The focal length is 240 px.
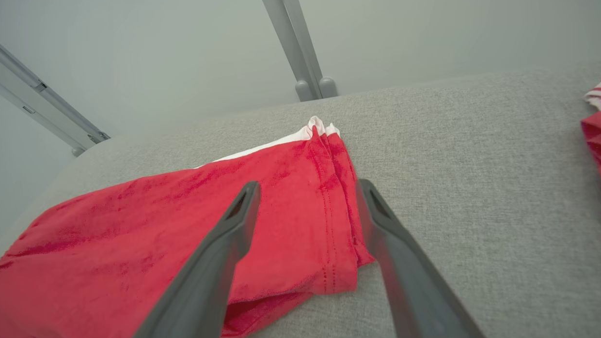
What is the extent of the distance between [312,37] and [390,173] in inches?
17.63

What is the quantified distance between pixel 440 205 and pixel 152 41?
2.578 feet

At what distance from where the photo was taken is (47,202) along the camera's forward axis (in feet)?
1.33

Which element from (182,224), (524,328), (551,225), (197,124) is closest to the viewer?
(524,328)

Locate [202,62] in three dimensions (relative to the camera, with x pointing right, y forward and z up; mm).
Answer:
(-272, 658, 295)

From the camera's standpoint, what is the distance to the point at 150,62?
2.297 ft

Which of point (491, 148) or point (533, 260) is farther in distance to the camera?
point (491, 148)

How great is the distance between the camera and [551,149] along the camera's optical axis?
15.8cm

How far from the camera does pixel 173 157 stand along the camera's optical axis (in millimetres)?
332

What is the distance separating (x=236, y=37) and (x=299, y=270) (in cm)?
59.5

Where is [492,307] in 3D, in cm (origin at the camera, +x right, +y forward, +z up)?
(9.7, 11.7, -7.0)

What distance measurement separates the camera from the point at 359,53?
1.726 ft

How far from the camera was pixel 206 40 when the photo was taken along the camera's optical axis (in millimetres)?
604

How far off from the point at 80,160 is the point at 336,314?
2.021 feet

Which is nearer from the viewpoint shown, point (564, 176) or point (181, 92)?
point (564, 176)

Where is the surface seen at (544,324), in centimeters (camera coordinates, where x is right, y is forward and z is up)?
(11.4, 10.5, -7.3)

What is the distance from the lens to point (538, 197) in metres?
0.14

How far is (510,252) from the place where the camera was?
129mm

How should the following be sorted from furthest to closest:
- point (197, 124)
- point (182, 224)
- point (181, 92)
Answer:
point (181, 92) → point (197, 124) → point (182, 224)

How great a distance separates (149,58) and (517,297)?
0.89 meters

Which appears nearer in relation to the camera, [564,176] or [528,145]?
[564,176]

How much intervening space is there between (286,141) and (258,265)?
12.7cm

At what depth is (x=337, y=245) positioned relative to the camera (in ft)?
0.50
